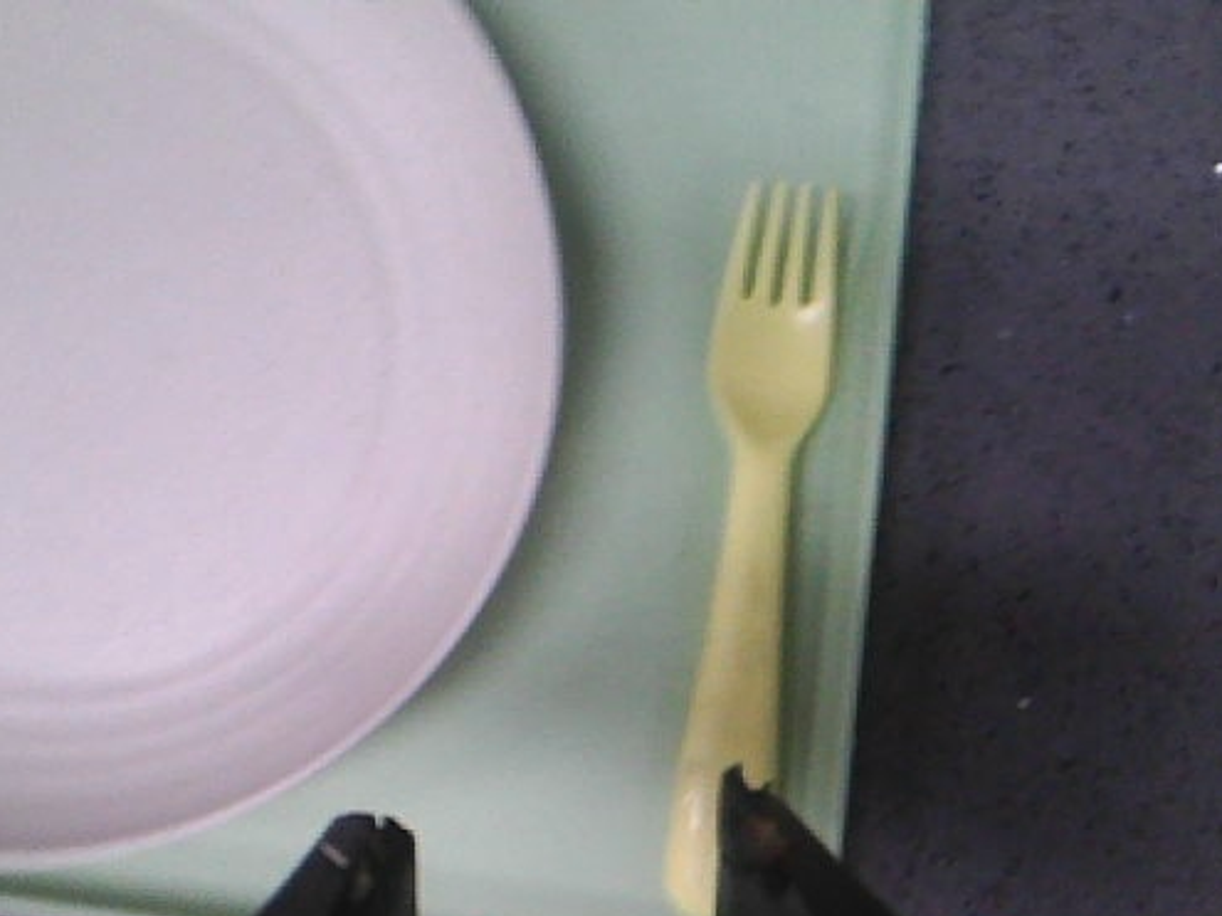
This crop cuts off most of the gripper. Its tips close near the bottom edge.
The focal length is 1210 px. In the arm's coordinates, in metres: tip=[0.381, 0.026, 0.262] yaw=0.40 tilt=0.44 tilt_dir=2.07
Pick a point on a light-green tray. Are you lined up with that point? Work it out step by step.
Light-green tray: pixel (524, 766)
Where the gripper would land: (593, 764)
Offset right in the picture ≈ -0.014 m
Offset up in the picture ≈ 0.000 m
Picture right, in the arm's axes = (cos(yaw), sin(yaw)) = (cos(0.40), sin(0.40)) = (0.921, 0.389)
Picture up, in the arm's axes = (-sin(yaw), cos(yaw)) = (-0.389, 0.921)
Move = offset right × picture right + offset up × picture up = -0.014 × (0.921, 0.389) + 0.000 × (-0.389, 0.921) = (-0.013, -0.005) m
Goal = tip + move = (0.381, 0.026) + (-0.013, -0.005) = (0.368, 0.021) m
Distance to move = √((-0.013)² + (-0.005)²) = 0.014 m
Lined up (within 0.02 m)? 0.014 < 0.02, so yes
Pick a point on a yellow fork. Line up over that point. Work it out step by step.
Yellow fork: pixel (771, 351)
Where the gripper would land: (593, 764)
Offset right in the picture ≈ 0.041 m
Offset up in the picture ≈ 0.086 m
Picture right, in the arm's axes = (cos(yaw), sin(yaw)) = (cos(0.40), sin(0.40)) = (0.921, 0.389)
Picture up, in the arm's axes = (-sin(yaw), cos(yaw)) = (-0.389, 0.921)
Move = offset right × picture right + offset up × picture up = 0.041 × (0.921, 0.389) + 0.086 × (-0.389, 0.921) = (0.004, 0.095) m
Goal = tip + move = (0.381, 0.026) + (0.004, 0.095) = (0.385, 0.121) m
Distance to move = √(0.004² + 0.095²) = 0.095 m
Lined up before the move (within 0.02 m)? 0.095 ≥ 0.02, so no
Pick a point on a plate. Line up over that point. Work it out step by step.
Plate: pixel (174, 369)
Where the gripper would land: (593, 764)
Offset right in the picture ≈ -0.088 m
Offset up in the picture ≈ 0.087 m
Picture right, in the arm's axes = (cos(yaw), sin(yaw)) = (cos(0.40), sin(0.40)) = (0.921, 0.389)
Picture up, in the arm's axes = (-sin(yaw), cos(yaw)) = (-0.389, 0.921)
Move = offset right × picture right + offset up × picture up = -0.088 × (0.921, 0.389) + 0.087 × (-0.389, 0.921) = (-0.115, 0.046) m
Goal = tip + move = (0.381, 0.026) + (-0.115, 0.046) = (0.266, 0.072) m
Distance to move = √((-0.115)² + 0.046²) = 0.124 m
Lined up before the move (within 0.02 m)? 0.124 ≥ 0.02, so no
